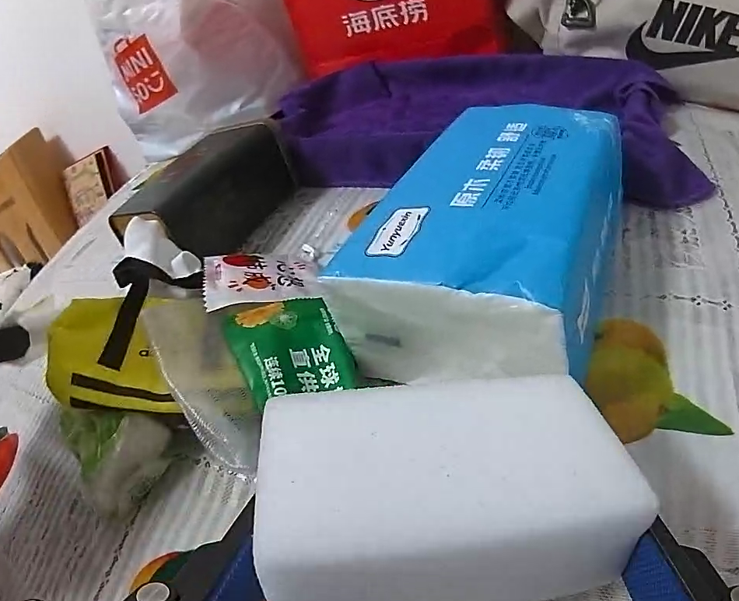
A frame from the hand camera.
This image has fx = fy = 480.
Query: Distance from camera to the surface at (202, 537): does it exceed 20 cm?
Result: no
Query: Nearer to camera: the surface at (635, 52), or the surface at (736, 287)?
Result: surface at (736, 287)
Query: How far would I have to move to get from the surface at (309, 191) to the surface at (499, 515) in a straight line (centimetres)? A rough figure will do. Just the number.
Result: 31
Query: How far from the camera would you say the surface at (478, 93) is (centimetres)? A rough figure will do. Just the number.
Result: 43
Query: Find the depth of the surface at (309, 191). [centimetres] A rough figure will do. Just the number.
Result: 36
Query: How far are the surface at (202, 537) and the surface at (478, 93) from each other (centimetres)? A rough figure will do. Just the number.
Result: 43
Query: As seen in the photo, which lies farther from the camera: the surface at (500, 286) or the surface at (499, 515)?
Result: surface at (500, 286)
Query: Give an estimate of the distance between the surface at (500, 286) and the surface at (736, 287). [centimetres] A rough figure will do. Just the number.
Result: 13
